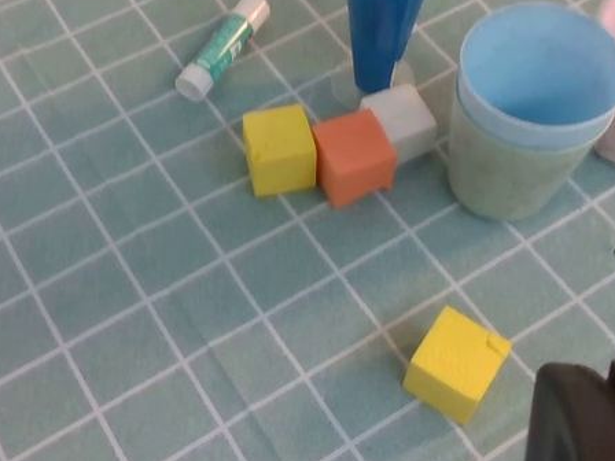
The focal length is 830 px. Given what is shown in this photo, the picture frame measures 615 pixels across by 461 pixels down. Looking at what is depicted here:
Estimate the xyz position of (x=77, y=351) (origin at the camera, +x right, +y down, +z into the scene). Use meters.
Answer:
(-0.117, 0.062, 0.424)

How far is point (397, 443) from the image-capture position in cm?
40.4

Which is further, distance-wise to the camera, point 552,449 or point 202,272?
point 202,272

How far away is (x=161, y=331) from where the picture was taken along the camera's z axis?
430 mm

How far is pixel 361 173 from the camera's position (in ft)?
1.462

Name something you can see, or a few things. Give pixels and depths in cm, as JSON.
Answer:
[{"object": "white block", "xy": [402, 121], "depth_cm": 46.4}, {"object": "green cup", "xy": [509, 169], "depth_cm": 40.9}, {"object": "yellow block", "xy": [457, 364], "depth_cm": 38.6}, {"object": "light blue cup", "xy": [544, 67], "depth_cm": 43.2}]

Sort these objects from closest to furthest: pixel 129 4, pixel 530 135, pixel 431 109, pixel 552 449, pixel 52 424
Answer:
pixel 552 449
pixel 530 135
pixel 52 424
pixel 431 109
pixel 129 4

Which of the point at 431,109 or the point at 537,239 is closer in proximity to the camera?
the point at 537,239

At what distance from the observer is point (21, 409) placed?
1.341ft

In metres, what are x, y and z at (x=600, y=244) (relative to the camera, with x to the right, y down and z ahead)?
(0.158, 0.008, 0.461)

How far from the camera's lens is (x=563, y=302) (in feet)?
1.452

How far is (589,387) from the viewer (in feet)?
0.347

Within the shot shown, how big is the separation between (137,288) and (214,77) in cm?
14.1

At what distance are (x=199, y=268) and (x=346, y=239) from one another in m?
0.082

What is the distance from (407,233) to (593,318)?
104 millimetres

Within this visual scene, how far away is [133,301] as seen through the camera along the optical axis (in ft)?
1.441

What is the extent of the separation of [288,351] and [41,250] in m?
0.148

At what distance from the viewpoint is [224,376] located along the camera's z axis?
0.419 metres
